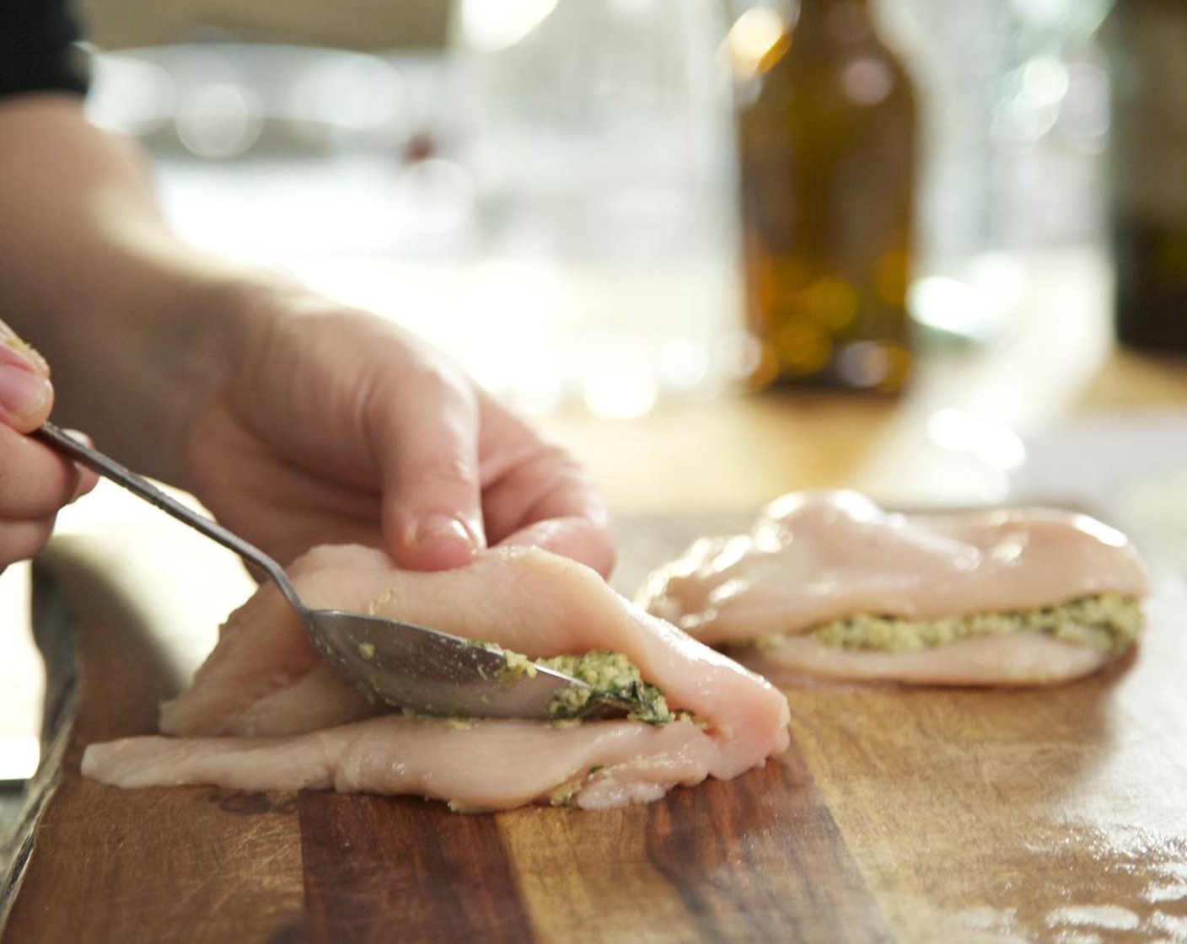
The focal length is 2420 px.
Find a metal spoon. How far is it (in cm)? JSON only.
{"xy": [372, 641], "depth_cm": 58.3}
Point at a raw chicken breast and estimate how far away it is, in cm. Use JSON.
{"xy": [448, 760], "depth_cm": 57.4}
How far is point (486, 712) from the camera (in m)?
0.588
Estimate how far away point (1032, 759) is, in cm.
60.0
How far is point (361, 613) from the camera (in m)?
0.591
